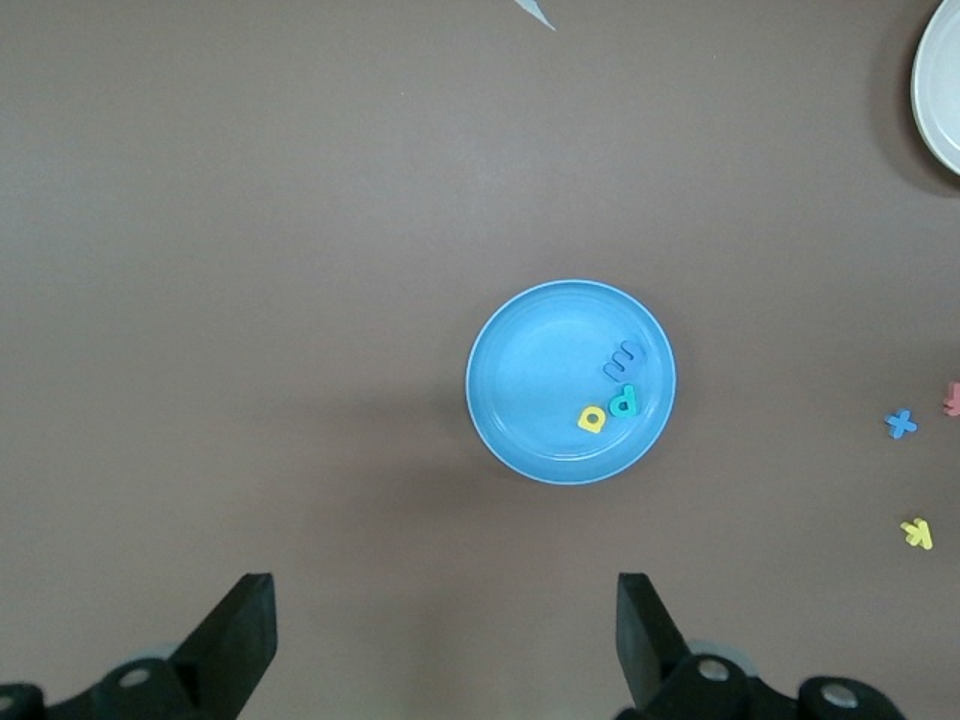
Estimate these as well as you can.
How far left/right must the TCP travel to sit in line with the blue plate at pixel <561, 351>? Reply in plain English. Centering the tool tip on the blue plate at pixel <561, 351> calls for a sideways translation of 8.4 cm right.
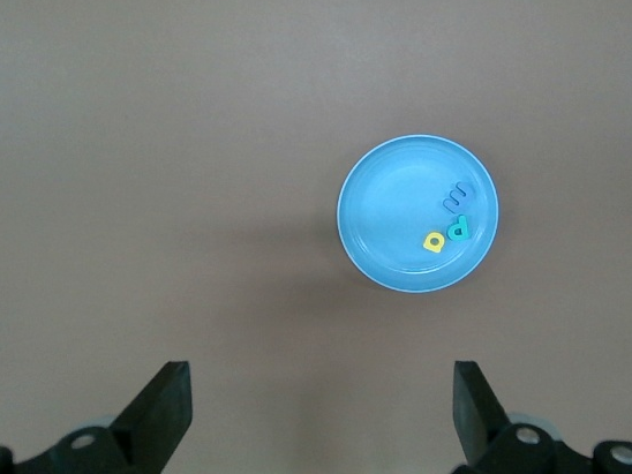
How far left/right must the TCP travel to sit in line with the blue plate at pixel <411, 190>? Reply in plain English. Centering the tool tip on the blue plate at pixel <411, 190> calls for a sideways translation of 8.4 cm right.
